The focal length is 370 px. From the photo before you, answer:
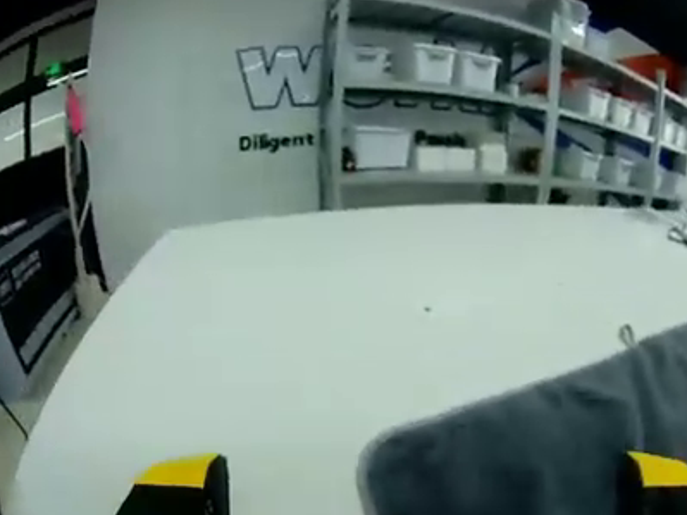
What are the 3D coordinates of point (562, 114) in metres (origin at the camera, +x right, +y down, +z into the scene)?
(1.510, -1.101, 2.165)

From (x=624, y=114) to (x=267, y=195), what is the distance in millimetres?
3012

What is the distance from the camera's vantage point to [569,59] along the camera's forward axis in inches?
89.40

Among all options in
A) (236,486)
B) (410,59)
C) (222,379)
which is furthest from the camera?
(410,59)

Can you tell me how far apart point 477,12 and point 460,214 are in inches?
68.50

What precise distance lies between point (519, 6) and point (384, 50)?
1.62 m

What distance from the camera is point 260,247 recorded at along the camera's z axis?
73.3 centimetres

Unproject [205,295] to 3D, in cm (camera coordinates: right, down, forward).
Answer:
(-20.9, 5.1, 52.2)

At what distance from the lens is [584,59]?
2152mm

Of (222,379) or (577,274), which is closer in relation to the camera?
(222,379)

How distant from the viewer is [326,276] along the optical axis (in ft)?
1.86

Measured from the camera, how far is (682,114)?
2701mm

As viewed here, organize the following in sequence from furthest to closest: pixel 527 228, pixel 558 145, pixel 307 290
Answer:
pixel 558 145, pixel 527 228, pixel 307 290

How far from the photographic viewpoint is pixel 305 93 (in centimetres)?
236.0

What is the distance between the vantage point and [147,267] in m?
0.66

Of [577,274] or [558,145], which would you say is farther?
[558,145]

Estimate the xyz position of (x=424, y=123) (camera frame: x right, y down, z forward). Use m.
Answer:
(0.568, -1.026, 2.588)

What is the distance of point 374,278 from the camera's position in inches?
21.87

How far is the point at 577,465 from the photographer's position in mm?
195

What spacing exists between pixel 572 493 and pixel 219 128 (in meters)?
2.61

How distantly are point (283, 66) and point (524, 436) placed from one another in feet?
8.43

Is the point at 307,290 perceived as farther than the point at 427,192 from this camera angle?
No

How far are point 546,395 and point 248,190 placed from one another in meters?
2.48
